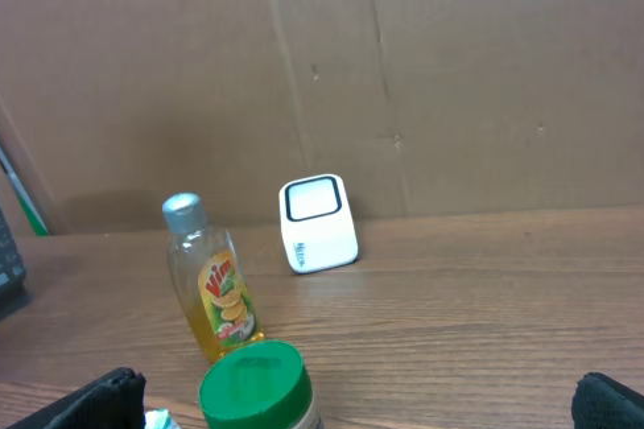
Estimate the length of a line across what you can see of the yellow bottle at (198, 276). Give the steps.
True size: about 5.6 cm
Endpoints: (175, 285), (237, 262)
Apparent size = sqrt((237 - 175)^2 + (285 - 262)^2) = 66 px
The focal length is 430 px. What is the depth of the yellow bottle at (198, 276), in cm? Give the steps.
Depth = focal length * true size / apparent size = 430 * 5.6 / 66 = 36.5 cm
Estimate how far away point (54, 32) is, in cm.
69.8
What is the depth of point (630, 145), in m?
0.521
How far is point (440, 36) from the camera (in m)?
0.529
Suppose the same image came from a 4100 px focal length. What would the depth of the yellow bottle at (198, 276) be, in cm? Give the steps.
Depth = focal length * true size / apparent size = 4100 * 5.6 / 66 = 347.9 cm
